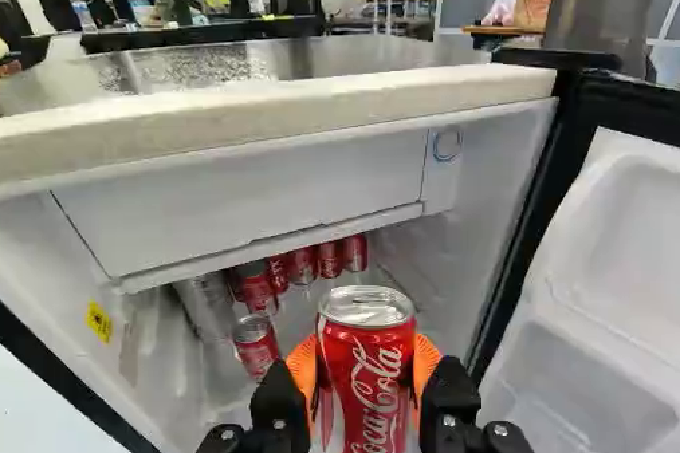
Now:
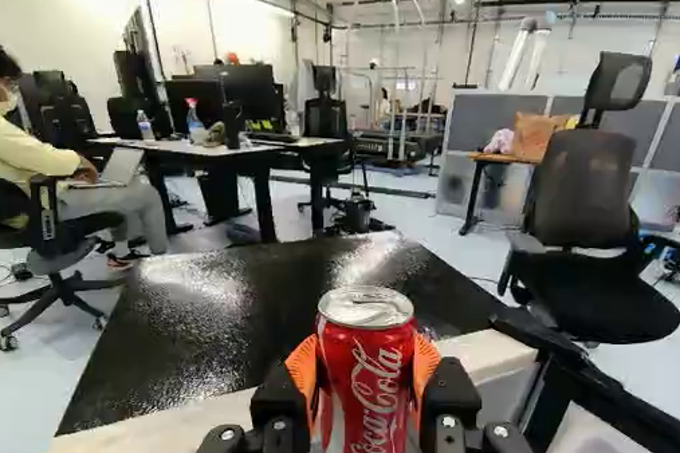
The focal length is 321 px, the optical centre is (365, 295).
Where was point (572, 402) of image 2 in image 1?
[599, 128]
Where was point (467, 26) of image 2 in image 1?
out of view
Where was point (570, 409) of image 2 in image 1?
[597, 136]
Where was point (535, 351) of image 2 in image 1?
[552, 74]
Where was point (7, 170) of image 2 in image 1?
out of view
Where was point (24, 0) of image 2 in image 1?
out of view
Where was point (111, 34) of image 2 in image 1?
out of view
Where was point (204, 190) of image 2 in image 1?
hidden
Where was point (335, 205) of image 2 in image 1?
hidden
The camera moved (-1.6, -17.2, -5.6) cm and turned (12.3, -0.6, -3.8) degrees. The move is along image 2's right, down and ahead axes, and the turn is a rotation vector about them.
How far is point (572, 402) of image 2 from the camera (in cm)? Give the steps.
In image 1: (599, 128)
Lens distortion: small
With the camera's turn undone = (599, 128) rotated by (-12.3, 0.6, 3.8) degrees = (594, 221)
Shift in y = 221 - 402 = -181 px
Pixels from centre = 221 - 295 = -74 px
Depth = (focal length × move down - pixels from centre × move ahead) / shift = (321 × (-17.2) - (-74) × (-5.6)) / (-181) = (-5521.2 - 414.4) / (-181) = -5935.6 / (-181) = 32.8 cm
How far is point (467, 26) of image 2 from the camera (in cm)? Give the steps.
In image 1: out of view, so can't triangulate
Depth by eye ≈ 619.3 cm
